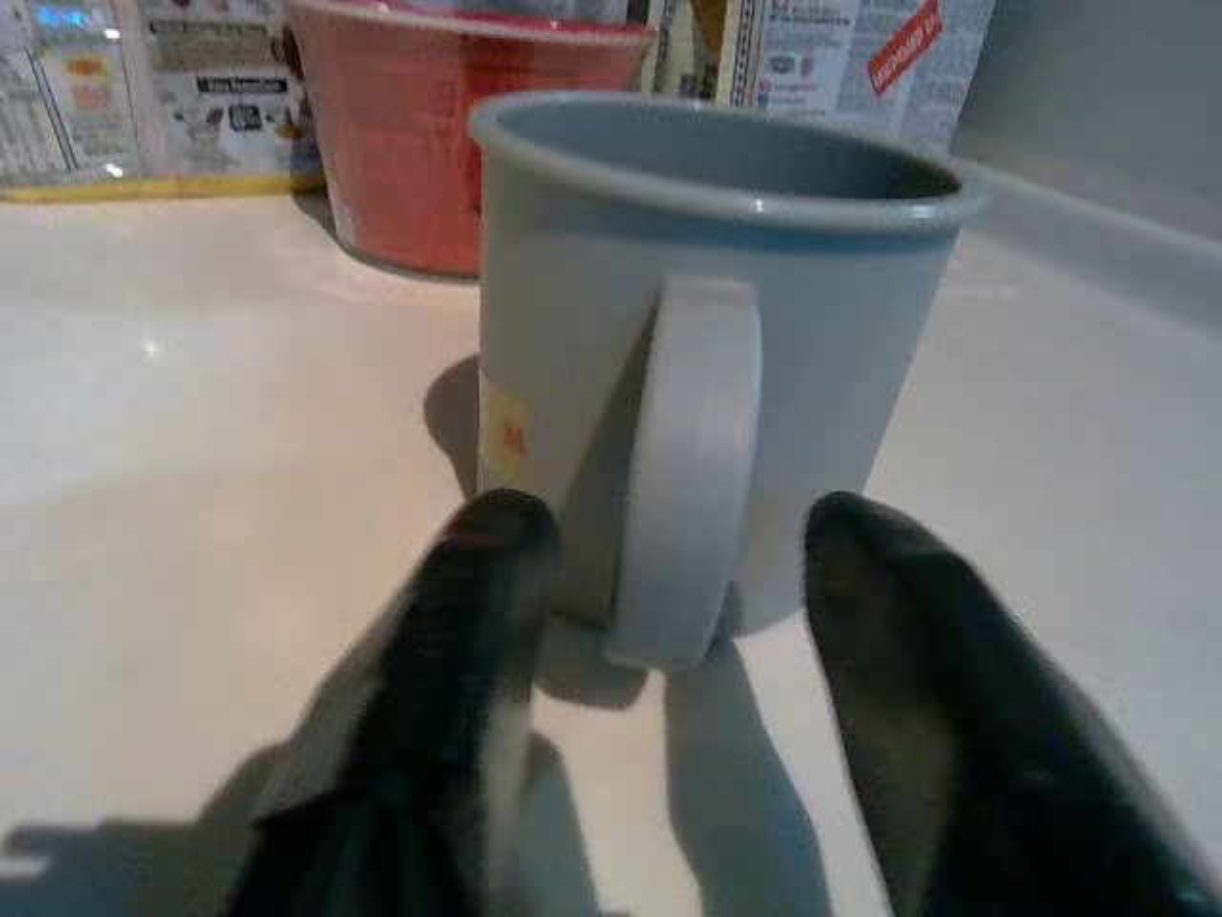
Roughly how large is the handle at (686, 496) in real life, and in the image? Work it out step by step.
True size ~ 5.3 cm
Endpoints: (663, 668), (716, 278)
Apparent size = sqrt((716 - 663)**2 + (668 - 278)**2) = 394 px
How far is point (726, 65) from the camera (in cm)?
30.7
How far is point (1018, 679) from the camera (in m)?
0.065
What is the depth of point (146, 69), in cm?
28.4
